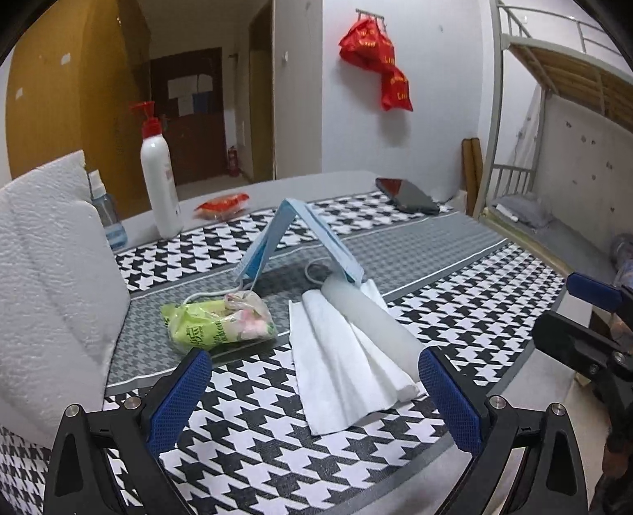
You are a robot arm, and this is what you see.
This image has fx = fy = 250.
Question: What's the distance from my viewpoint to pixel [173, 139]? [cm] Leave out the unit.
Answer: 292.1

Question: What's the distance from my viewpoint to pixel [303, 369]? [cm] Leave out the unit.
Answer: 15.8

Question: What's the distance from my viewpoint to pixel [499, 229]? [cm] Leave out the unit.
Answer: 109.1

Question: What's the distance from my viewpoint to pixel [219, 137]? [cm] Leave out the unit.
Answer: 324.0

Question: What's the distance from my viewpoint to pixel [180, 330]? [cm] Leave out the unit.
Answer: 14.7

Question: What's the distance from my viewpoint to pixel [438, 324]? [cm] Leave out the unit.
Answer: 19.1

